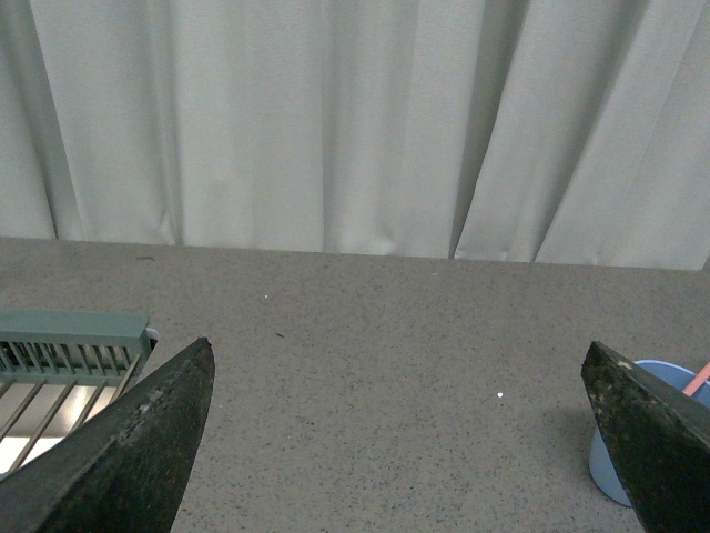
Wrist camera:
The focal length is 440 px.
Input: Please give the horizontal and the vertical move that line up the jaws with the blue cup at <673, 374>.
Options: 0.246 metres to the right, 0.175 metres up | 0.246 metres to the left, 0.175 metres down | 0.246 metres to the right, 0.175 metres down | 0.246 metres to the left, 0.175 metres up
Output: 0.246 metres to the right, 0.175 metres down
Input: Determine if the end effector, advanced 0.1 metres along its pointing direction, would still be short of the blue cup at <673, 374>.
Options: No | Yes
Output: Yes
